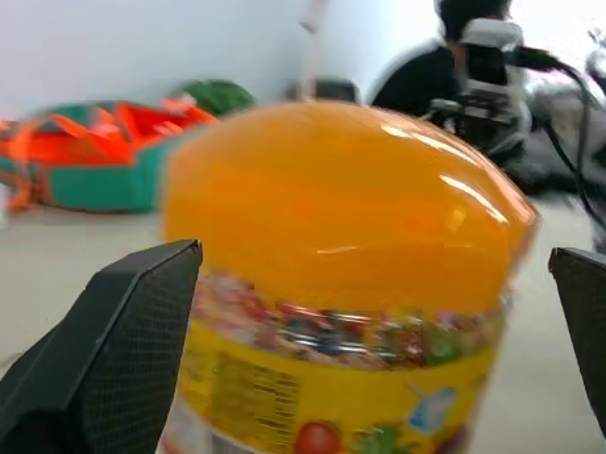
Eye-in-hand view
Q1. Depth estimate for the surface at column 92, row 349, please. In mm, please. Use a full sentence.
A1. Along the camera's viewing axis, the surface at column 92, row 349 is 62 mm out.

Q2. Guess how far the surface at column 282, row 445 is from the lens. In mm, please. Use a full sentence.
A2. From the lens, the surface at column 282, row 445 is about 129 mm away.

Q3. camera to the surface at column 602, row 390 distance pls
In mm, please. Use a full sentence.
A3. The surface at column 602, row 390 sits 78 mm from the camera.

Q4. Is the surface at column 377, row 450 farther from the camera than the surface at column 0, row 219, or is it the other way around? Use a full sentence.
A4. Checking the surface at column 377, row 450 against the surface at column 0, row 219, the farther from the camera turns out to be the surface at column 0, row 219.

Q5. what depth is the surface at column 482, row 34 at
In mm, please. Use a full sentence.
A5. As far as I can tell, the surface at column 482, row 34 is 411 mm from the camera.

